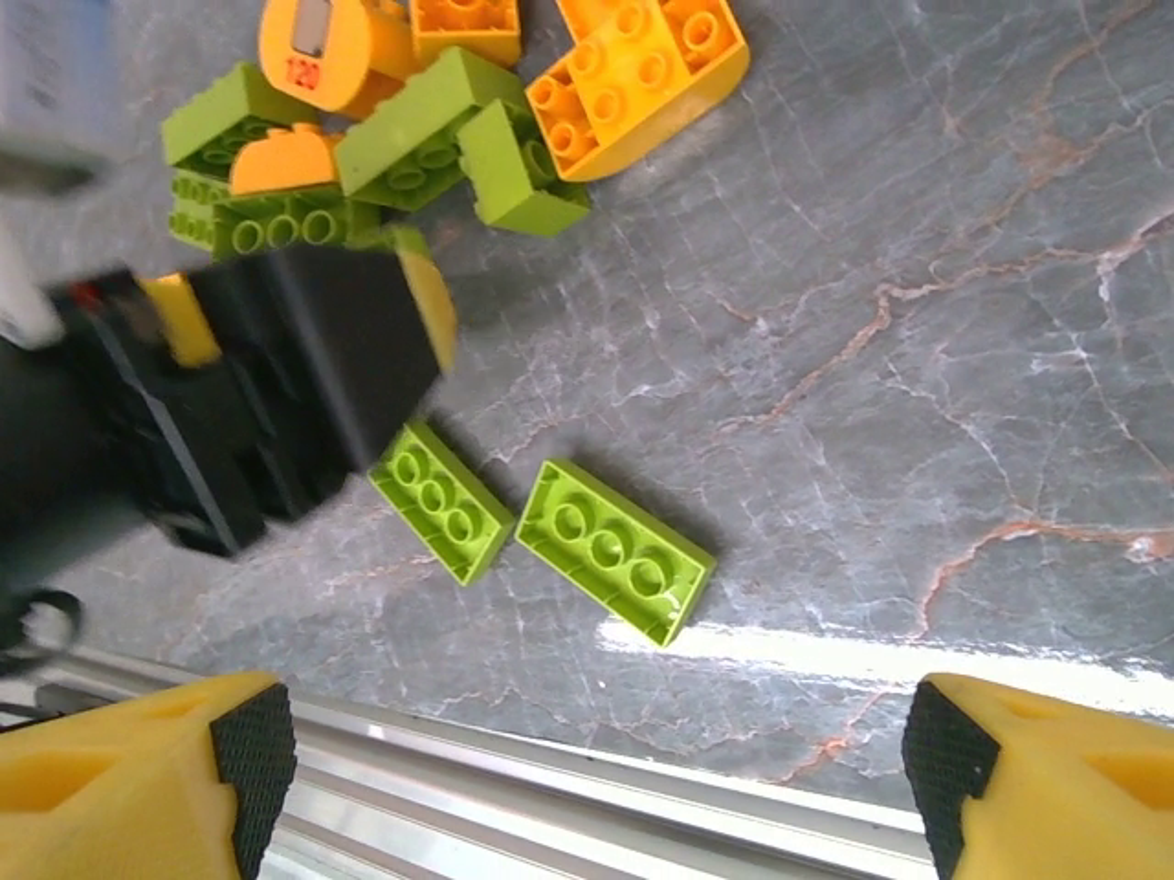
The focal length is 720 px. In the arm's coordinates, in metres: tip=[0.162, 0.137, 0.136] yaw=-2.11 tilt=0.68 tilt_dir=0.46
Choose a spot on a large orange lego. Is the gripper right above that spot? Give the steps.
Large orange lego: pixel (663, 63)
Spot straight below the gripper: (856, 521)
Gap right in the image: about -0.048 m
Gap up in the image: about 0.123 m
Image right, in the arm's axes = (cos(yaw), sin(yaw)) = (cos(-2.11), sin(-2.11)) = (-0.513, -0.858)
Image up, in the arm's axes = (-sin(yaw), cos(yaw)) = (0.858, -0.513)
Move = gap right * image right + gap up * image up = -0.048 * (-0.513, -0.858) + 0.123 * (0.858, -0.513) = (0.130, -0.022) m
New position = tip + move = (0.162, 0.137) + (0.130, -0.022) = (0.292, 0.115) m
Length of the move = sqrt(0.130^2 + (-0.022)^2) = 0.132 m
Lined up (within 0.02 m)? 0.132 >= 0.02, so no
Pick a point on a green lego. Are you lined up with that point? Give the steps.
Green lego: pixel (580, 527)
Spot straight below the gripper: (856, 521)
Gap right in the image: about -0.087 m
Gap up in the image: about -0.011 m
Image right, in the arm's axes = (cos(yaw), sin(yaw)) = (cos(-2.11), sin(-2.11)) = (-0.513, -0.858)
Image up, in the arm's axes = (-sin(yaw), cos(yaw)) = (0.858, -0.513)
Move = gap right * image right + gap up * image up = -0.087 * (-0.513, -0.858) + (-0.011) * (0.858, -0.513) = (0.035, 0.080) m
New position = tip + move = (0.162, 0.137) + (0.035, 0.080) = (0.197, 0.217) m
Length of the move = sqrt(0.035^2 + 0.080^2) = 0.087 m
Lined up (within 0.02 m)? 0.087 >= 0.02, so no
